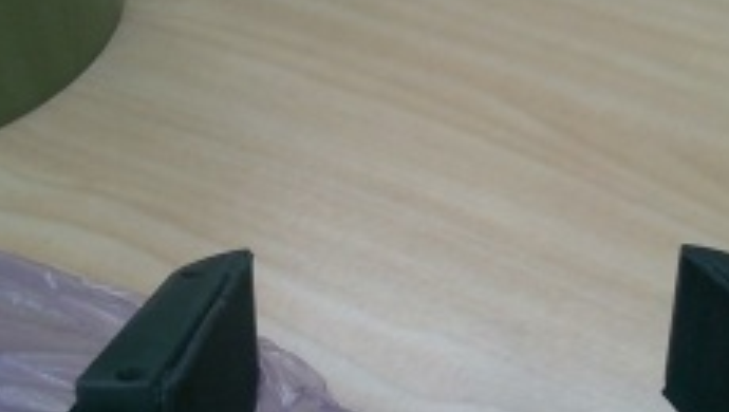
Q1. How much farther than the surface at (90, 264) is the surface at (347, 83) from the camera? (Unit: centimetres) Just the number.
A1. 5.1

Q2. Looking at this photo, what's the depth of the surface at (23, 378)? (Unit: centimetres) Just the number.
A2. 16.3

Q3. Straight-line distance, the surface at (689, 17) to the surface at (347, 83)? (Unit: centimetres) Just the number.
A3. 14.1

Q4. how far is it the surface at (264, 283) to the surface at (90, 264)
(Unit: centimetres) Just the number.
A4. 4.7

